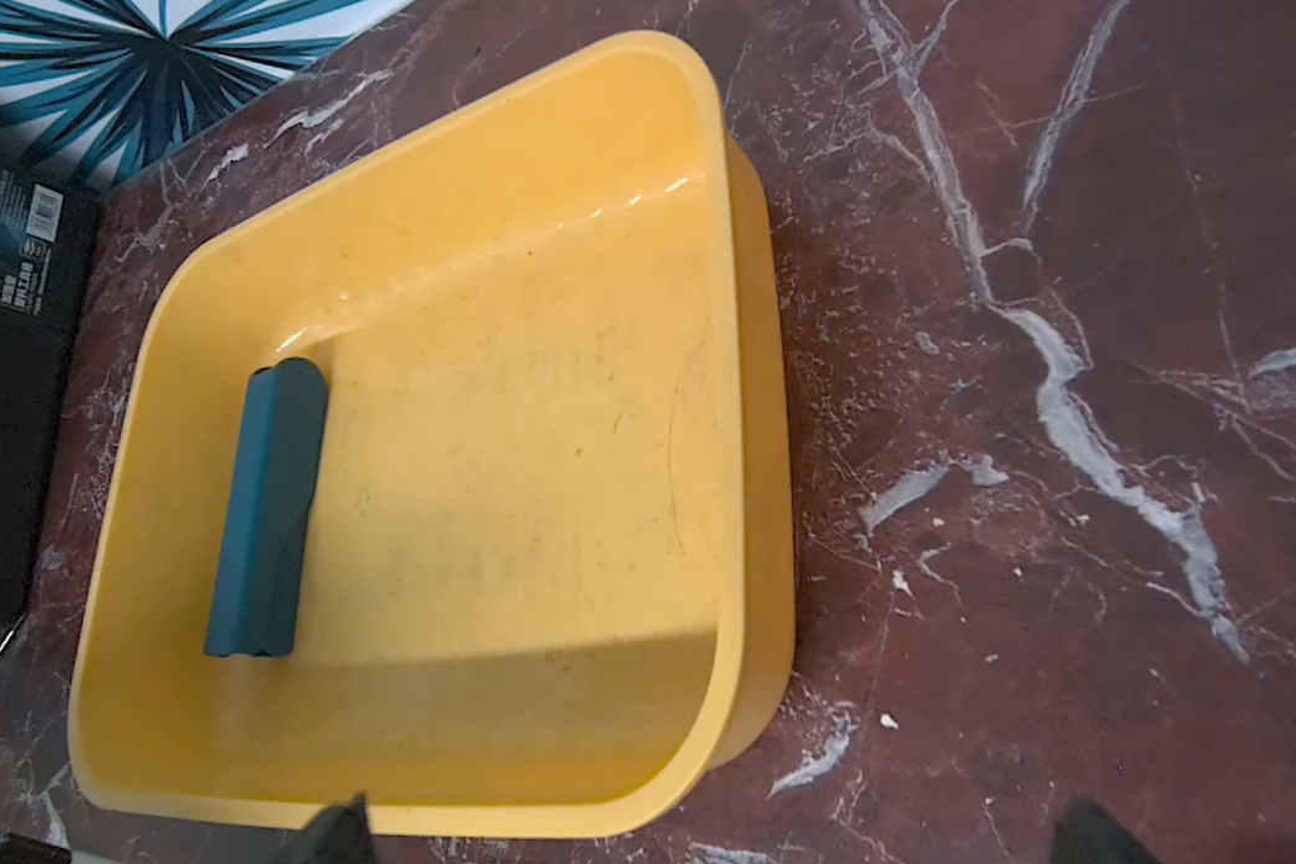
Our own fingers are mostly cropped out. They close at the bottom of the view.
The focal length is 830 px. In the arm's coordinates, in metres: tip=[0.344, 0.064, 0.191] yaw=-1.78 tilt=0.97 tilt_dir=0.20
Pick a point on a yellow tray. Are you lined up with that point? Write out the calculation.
Yellow tray: at (520, 279)
Going straight down, the gripper lands at: (1022, 786)
Gap right in the picture ≈ -0.201 m
Gap up in the picture ≈ 0.203 m
Picture right, in the arm's axes = (cos(yaw), sin(yaw)) = (cos(-1.78), sin(-1.78)) = (-0.208, -0.978)
Picture up, in the arm's axes = (-sin(yaw), cos(yaw)) = (0.978, -0.208)
Move = gap right × picture right + gap up × picture up = -0.201 × (-0.208, -0.978) + 0.203 × (0.978, -0.208) = (0.240, 0.154) m
Goal = tip + move = (0.344, 0.064) + (0.240, 0.154) = (0.584, 0.218) m
Length of the move = √(0.240² + 0.154²) = 0.285 m
Lined up (within 0.02 m)? 0.285 ≥ 0.02, so no
